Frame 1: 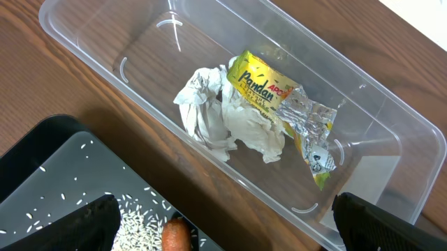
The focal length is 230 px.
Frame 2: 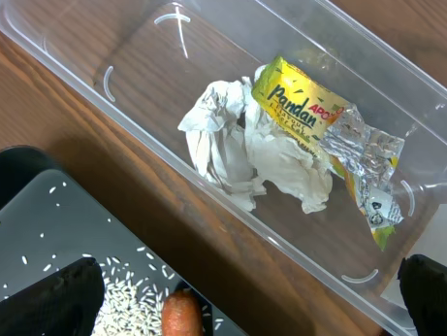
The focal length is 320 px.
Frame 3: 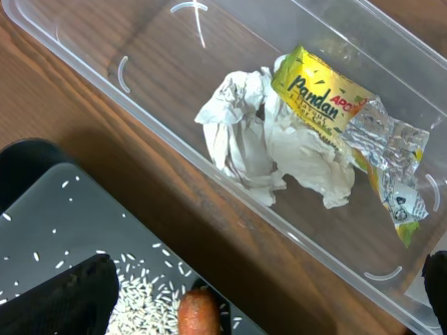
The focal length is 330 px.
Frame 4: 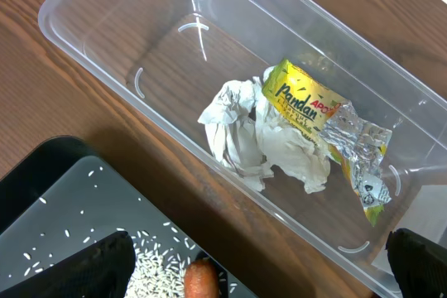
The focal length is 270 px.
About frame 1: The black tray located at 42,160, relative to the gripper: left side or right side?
My answer: left.

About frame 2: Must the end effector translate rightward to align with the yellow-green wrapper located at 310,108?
Yes

